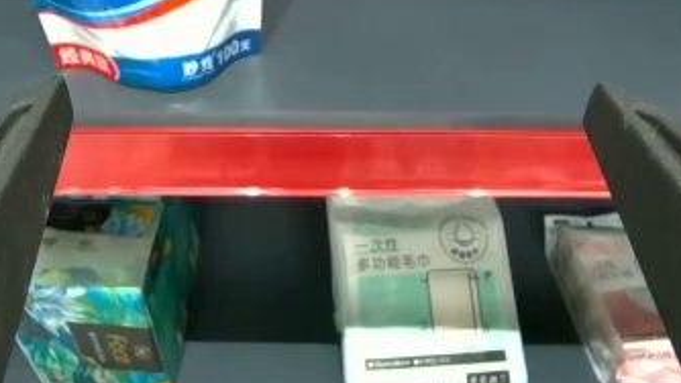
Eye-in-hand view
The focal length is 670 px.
Depth of the lower-tier goods at column 433, row 306 from the viewer, in centimeters? Use a full sentence.

The lower-tier goods at column 433, row 306 have a depth from the camera of 65.5 cm.

Order point column 392, row 45 and point column 418, row 133 by distance to the camera: which is closest? Use a full sentence.

Checking point column 392, row 45 against point column 418, row 133, the one with less depth is point column 418, row 133.

Point column 217, row 155 — depth, in centimeters? Use a full sentence.

The depth at point column 217, row 155 is 35.0 cm.

